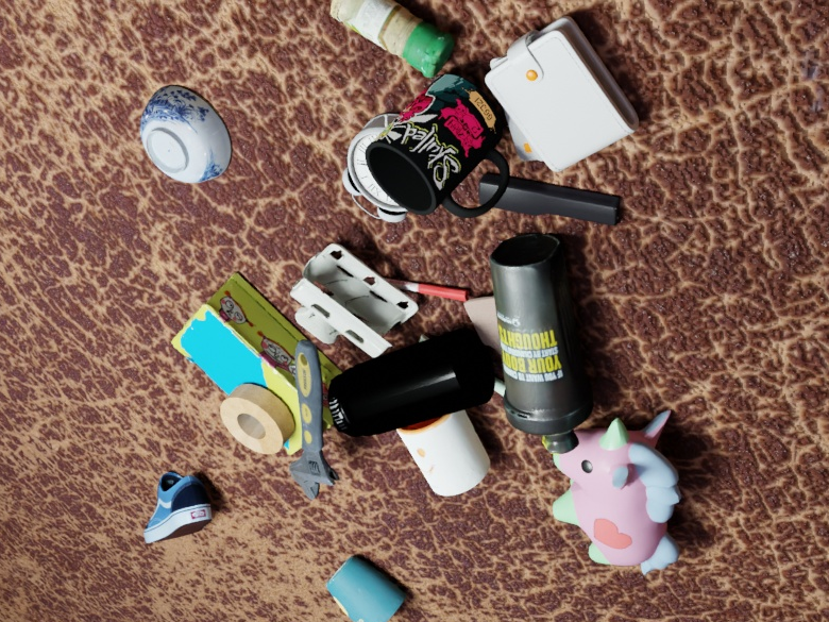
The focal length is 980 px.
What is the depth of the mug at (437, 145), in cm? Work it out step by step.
Opposite edges: (395, 203), (495, 108)
True size across the line of sight ≈ 12.4 cm
Apparent size = √((495 − 395)² + (203 − 108)²) = 138 px
Depth = focal length × true size ÷ apparent size = 980 × 12.4 ÷ 138 = 88.1 cm
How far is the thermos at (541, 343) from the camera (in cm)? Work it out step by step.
Opposite edges: (530, 233), (552, 453)
True size across the line of sight ≈ 22.6 cm
Apparent size = √((552 − 530)² + (453 − 233)²) = 221 px
Depth = focal length × true size ÷ apparent size = 980 × 22.6 ÷ 221 = 100.2 cm
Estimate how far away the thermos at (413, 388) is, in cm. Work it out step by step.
Opposite edges: (330, 411), (499, 360)
True size across the line of sight ≈ 20.0 cm
Apparent size = √((499 − 330)² + (411 − 360)²) = 177 px
Depth = focal length × true size ÷ apparent size = 980 × 20.0 ÷ 177 = 110.7 cm
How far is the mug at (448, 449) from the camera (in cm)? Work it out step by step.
Opposite edges: (424, 422), (460, 494)
True size across the line of sight ≈ 9.7 cm
Apparent size = √((460 − 424)² + (494 − 422)²) = 80 px
Depth = focal length × true size ÷ apparent size = 980 × 9.7 ÷ 80 = 118.8 cm
